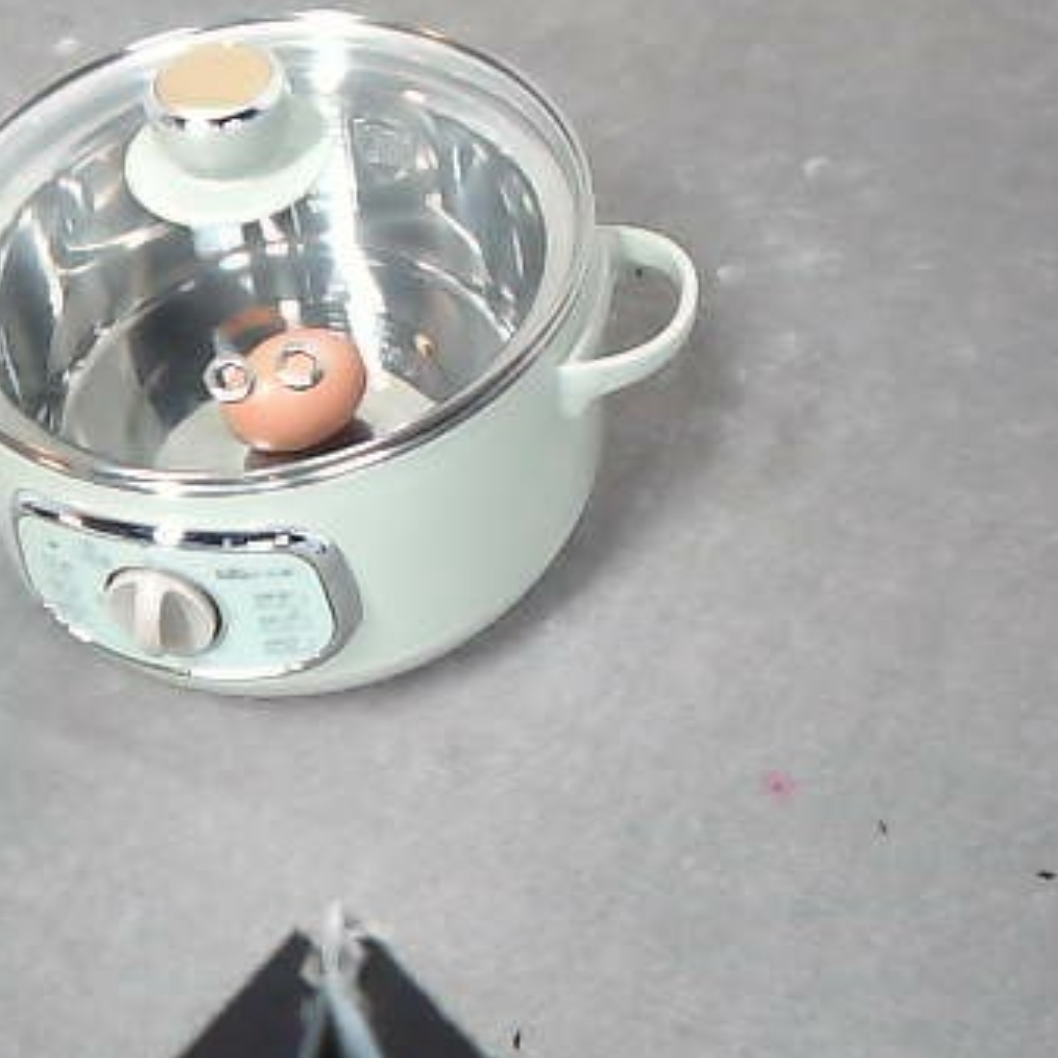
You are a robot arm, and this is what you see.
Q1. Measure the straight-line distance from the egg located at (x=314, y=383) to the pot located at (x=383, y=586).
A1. 10.1cm

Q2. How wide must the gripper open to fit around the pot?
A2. 24.3cm

